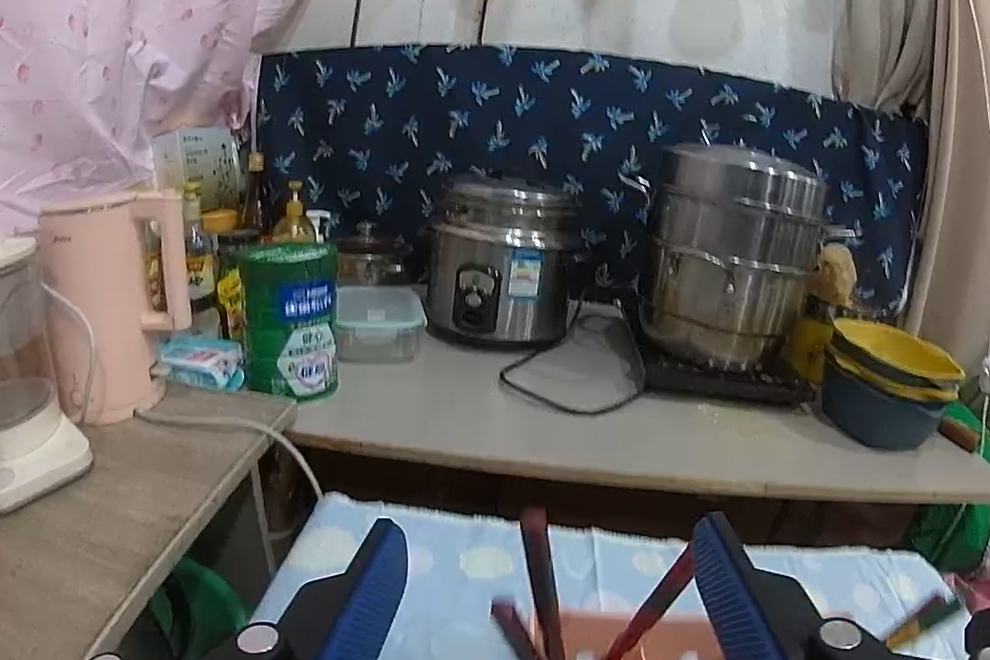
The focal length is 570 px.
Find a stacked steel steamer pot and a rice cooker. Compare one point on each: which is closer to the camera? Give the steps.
Stacked steel steamer pot: pixel (736, 255), depth ~ 75.1 cm
Rice cooker: pixel (504, 274), depth ~ 84.9 cm
Comparison: 75.1 < 84.9
Answer: stacked steel steamer pot
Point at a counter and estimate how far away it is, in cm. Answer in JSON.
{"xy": [638, 441], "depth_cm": 69.5}
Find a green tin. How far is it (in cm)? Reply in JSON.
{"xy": [289, 320], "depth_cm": 61.8}
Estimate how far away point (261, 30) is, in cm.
88.4
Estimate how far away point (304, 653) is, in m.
0.073
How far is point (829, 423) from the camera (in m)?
0.820
